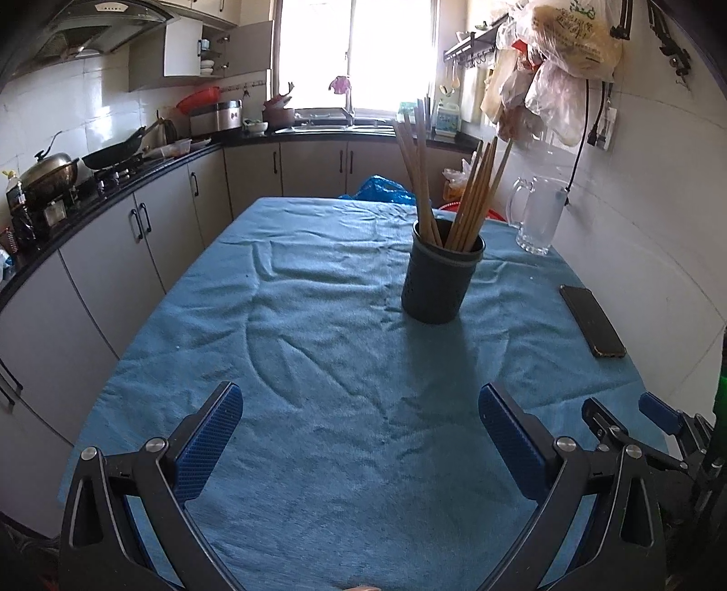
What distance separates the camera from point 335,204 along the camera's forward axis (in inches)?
23.40

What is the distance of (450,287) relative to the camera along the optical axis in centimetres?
29.0

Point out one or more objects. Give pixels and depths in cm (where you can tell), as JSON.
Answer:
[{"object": "blue tablecloth", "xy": [318, 346], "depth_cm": 29.0}, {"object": "stove counter", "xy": [114, 191]}, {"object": "dark grey utensil holder", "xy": [440, 273], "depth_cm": 28.0}]

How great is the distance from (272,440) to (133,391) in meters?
0.165

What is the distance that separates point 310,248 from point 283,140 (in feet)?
3.968

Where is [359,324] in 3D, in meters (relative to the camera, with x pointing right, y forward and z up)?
(-0.002, 0.319, -0.024)

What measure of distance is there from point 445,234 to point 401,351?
14.8cm

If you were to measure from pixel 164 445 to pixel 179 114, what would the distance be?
2207 mm

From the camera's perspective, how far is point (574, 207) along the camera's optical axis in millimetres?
583

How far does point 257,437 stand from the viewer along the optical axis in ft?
0.671

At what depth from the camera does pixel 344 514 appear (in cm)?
16.2

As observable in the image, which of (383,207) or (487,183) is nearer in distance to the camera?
(487,183)

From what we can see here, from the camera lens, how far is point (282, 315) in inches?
12.60

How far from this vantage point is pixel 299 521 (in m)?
0.154

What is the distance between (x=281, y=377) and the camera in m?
0.255

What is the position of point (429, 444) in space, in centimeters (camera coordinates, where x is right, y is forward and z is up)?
(5.8, 21.2, -12.0)

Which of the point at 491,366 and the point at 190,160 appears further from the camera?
the point at 190,160

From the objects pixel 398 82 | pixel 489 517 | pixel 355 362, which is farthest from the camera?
pixel 398 82
